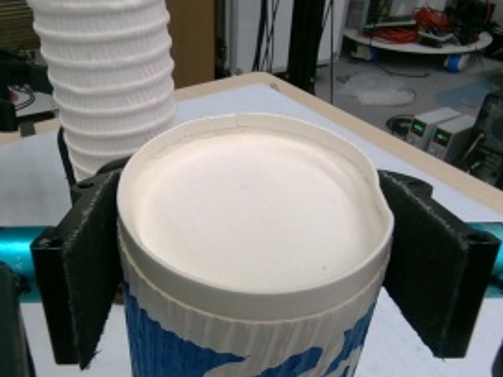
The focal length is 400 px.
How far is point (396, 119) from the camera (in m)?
2.013
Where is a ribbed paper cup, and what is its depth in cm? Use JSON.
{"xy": [256, 222], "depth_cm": 8.9}
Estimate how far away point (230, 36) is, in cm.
205.7
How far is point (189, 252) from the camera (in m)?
0.083
